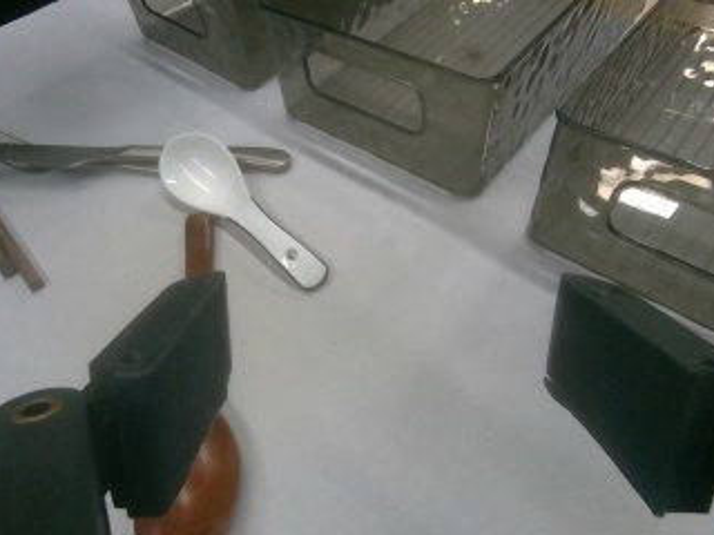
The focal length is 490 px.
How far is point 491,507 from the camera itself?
0.604 ft

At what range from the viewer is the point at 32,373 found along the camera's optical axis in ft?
0.761

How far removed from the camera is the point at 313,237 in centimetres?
26.9

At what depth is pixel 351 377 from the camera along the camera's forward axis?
21.9cm

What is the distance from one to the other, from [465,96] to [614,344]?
172 mm

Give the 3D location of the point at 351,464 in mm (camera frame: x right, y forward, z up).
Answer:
(-2, 197, -81)

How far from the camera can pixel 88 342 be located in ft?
0.789

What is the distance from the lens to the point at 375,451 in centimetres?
19.9

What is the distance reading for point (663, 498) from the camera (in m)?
0.072

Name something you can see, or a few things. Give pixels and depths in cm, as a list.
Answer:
- white ceramic spoon (208, 177): 28.6 cm
- brown wooden spoon (199, 244): 26.3 cm

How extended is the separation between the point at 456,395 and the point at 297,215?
5.31 inches

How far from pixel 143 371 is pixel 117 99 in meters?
0.368

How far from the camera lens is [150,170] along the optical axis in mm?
310

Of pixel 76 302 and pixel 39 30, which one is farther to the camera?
pixel 39 30

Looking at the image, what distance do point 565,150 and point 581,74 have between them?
0.517 ft

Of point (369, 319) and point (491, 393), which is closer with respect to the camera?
point (491, 393)

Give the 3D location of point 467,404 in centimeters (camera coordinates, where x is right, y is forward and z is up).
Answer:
(4.7, 20.8, -5.9)

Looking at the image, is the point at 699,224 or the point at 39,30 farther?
the point at 39,30
